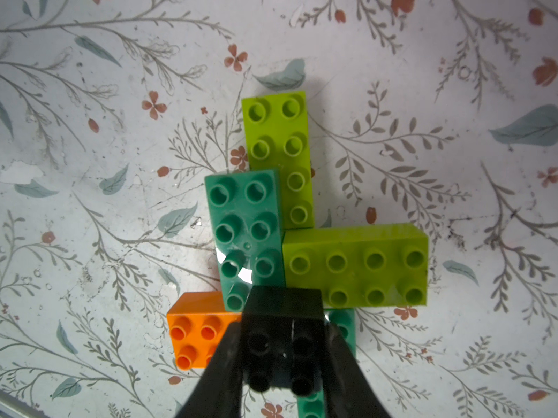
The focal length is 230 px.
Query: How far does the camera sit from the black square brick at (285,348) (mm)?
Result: 89 mm
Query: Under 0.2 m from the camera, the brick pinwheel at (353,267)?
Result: Yep
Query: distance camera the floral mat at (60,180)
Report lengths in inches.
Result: 6 in
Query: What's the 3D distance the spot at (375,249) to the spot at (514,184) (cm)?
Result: 10 cm
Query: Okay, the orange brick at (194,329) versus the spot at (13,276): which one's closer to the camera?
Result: The orange brick at (194,329)
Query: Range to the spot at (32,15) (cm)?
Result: 14 cm
